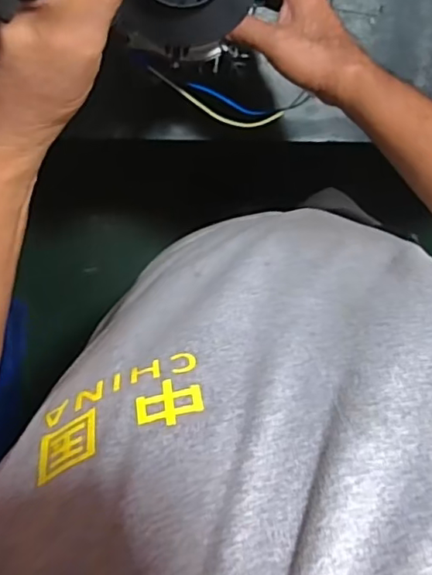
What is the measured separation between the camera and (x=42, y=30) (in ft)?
0.75

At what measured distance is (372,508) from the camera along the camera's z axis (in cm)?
18.0

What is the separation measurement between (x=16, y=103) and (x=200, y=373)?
0.473 feet

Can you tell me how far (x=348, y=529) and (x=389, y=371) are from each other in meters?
0.06

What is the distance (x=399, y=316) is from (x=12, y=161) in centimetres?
19.2

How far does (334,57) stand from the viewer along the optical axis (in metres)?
0.43

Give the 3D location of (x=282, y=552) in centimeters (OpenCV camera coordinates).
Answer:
(2.0, 7.5, 17.9)

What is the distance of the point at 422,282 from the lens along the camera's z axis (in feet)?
0.89

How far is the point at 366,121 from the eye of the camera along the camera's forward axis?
0.43m

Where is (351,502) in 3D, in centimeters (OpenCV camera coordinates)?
(4.1, 6.2, 18.0)

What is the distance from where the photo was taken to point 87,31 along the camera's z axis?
0.740 feet

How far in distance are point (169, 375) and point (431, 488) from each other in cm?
11.1

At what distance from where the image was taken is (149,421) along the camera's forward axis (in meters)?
0.23

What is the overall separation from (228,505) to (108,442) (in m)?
0.06

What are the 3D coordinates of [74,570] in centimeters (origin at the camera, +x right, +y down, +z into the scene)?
(-4.3, 8.5, 19.4)

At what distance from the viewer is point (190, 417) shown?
22.4 cm

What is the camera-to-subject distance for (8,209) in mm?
288
